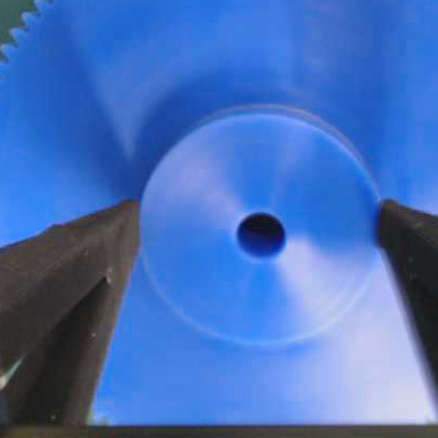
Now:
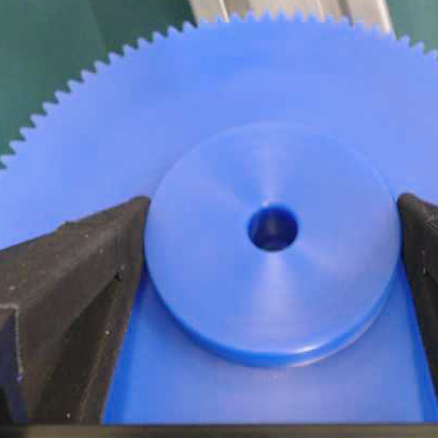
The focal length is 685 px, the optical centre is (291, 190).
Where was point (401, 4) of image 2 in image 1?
out of view
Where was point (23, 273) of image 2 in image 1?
on the gripper
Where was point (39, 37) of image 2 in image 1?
out of view
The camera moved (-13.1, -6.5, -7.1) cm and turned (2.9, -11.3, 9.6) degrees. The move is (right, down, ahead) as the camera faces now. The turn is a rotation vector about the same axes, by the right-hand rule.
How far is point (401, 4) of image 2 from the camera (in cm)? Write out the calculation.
In image 1: out of view, so can't triangulate
Depth by eye ≈ 22.5 cm
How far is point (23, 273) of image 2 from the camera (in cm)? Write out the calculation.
In image 1: it moves with the camera, so can't triangulate
Depth by eye ≈ 10.4 cm
